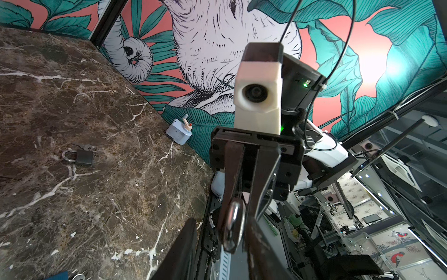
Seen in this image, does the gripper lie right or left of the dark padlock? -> right
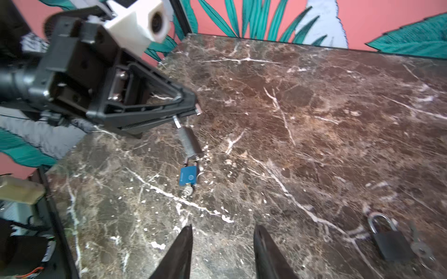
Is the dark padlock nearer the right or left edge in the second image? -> right
